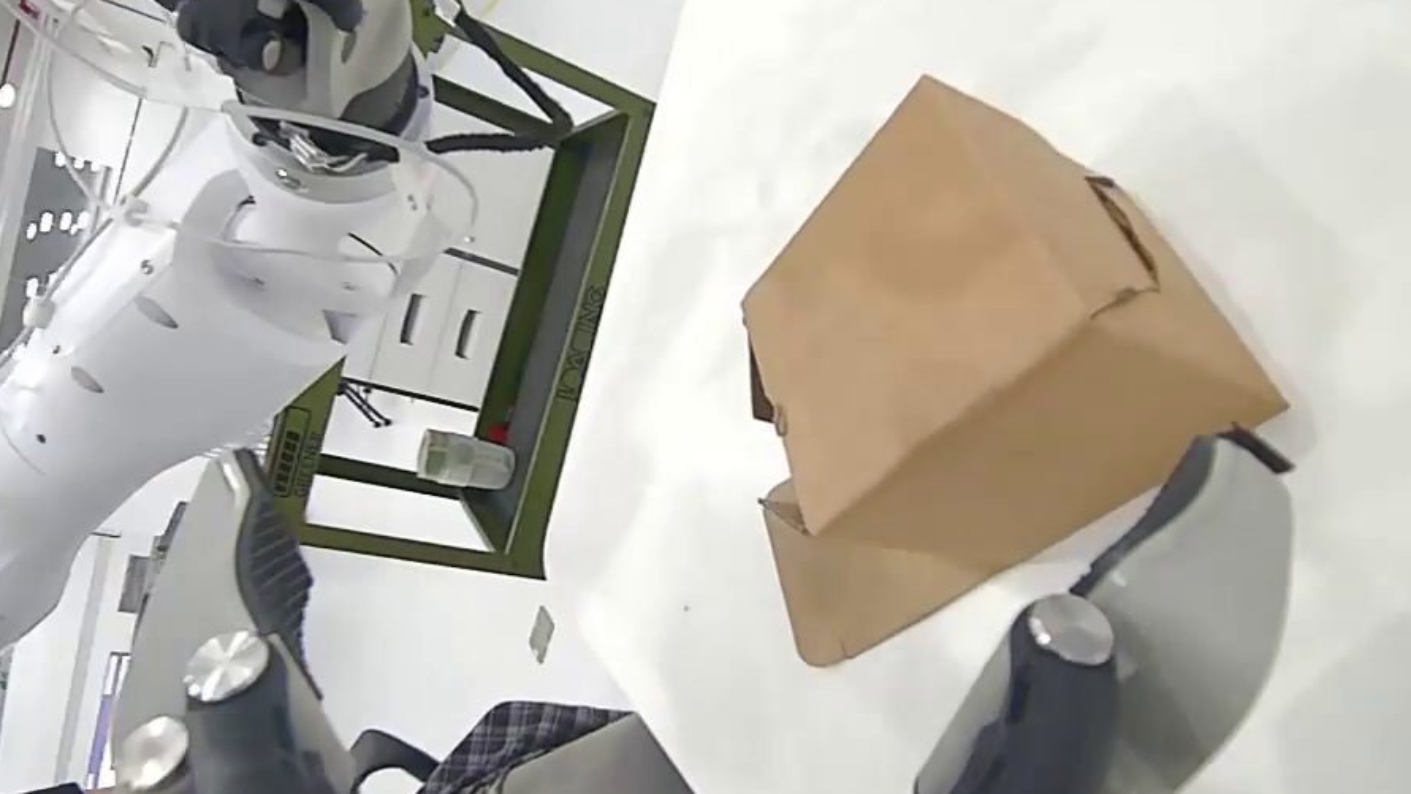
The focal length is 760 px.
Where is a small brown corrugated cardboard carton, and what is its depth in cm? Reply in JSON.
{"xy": [982, 349], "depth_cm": 14.7}
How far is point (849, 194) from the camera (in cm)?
19.1
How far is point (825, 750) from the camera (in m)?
0.276
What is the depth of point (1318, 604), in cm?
15.3
